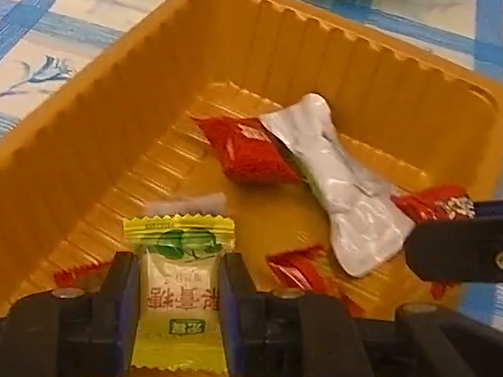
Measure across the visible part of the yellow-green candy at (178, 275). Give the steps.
True span ≈ 4.1 cm
Edge pixels: (178, 214), (178, 370)
Span in the image = 370 - 214 = 156 px
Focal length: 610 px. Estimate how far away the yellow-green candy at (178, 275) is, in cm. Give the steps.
Distance = focal length × true span / span in the image = 610 × 4.1 / 156 = 16.0 cm
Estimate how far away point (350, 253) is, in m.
0.293
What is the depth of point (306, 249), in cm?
28.9
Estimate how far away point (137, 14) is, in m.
0.458
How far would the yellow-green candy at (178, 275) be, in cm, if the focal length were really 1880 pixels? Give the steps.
Distance = focal length × true span / span in the image = 1880 × 4.1 / 156 = 49.4 cm
